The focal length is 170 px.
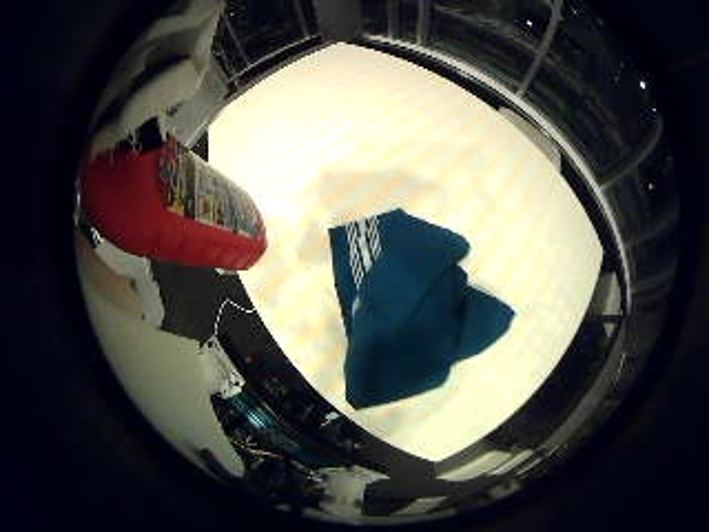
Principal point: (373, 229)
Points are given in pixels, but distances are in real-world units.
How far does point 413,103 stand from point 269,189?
1.678ft

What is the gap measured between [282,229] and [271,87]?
2.518 ft

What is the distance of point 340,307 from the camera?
30.3 cm

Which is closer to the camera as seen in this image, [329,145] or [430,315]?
[430,315]

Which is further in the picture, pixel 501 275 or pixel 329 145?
pixel 329 145

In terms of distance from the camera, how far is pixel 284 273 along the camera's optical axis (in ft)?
1.073

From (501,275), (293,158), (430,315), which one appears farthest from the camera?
(293,158)

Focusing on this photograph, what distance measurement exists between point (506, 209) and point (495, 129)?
0.961 feet

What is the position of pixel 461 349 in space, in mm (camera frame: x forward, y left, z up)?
(208, -139, -208)

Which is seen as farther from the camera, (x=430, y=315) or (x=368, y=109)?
(x=368, y=109)

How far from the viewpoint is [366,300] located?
0.779 ft

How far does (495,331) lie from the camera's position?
0.212 m

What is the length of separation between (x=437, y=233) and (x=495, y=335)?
21.7 centimetres

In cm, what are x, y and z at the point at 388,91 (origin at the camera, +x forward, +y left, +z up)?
(49.7, -4.4, 45.0)

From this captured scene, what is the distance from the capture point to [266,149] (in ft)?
1.446

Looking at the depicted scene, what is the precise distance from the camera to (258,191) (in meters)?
0.394

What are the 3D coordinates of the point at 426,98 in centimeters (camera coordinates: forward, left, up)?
(48.1, -17.2, 41.6)

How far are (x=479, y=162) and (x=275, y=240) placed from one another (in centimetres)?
55.1

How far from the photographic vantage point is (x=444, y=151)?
404 millimetres

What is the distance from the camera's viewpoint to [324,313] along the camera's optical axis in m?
0.300

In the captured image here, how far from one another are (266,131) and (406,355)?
2.319 ft

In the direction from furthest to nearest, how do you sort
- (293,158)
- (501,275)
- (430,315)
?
(293,158) → (501,275) → (430,315)

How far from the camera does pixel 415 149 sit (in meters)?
0.409
